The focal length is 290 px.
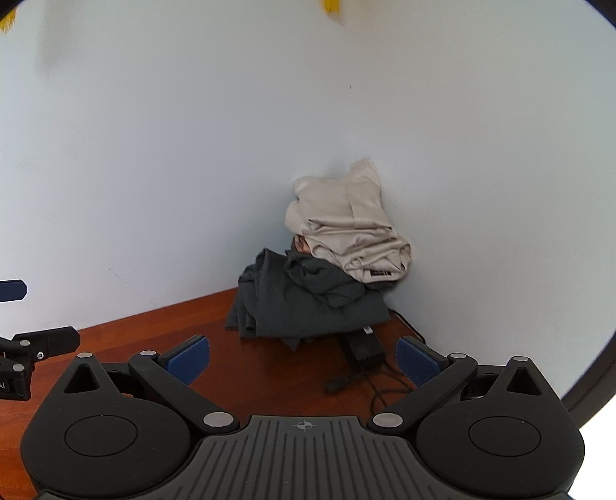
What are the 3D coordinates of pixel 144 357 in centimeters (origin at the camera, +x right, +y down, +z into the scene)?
(-5.5, 3.0, 8.2)

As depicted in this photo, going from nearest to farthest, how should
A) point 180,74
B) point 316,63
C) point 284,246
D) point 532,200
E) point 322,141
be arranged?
point 532,200 → point 180,74 → point 316,63 → point 322,141 → point 284,246

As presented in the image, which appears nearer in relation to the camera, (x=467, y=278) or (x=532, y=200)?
(x=532, y=200)

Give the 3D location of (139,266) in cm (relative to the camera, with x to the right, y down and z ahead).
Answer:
(-42.1, -0.4, 62.5)

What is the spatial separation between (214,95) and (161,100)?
11.5 cm

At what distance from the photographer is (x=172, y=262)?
664mm

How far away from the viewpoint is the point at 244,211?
685mm

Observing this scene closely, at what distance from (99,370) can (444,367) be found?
0.11 m

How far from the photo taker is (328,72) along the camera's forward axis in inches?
22.64

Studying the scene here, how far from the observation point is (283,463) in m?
0.04

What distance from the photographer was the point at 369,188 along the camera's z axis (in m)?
0.60

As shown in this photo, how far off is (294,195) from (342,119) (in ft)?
0.77

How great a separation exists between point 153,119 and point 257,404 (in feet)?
1.99

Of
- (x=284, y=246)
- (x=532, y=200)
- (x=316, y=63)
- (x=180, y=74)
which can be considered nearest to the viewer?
(x=532, y=200)

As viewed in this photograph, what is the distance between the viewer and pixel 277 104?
574mm

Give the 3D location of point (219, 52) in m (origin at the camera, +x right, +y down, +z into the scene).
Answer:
(-0.187, -0.450, 0.453)

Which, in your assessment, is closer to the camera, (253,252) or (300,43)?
(300,43)

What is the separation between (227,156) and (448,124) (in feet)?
1.52

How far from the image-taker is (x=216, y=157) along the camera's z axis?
1.918ft

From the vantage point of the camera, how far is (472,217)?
43.3 centimetres

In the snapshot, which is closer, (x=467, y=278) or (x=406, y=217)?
(x=467, y=278)

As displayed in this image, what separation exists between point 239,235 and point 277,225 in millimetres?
102

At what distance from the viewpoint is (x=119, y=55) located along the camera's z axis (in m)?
0.36
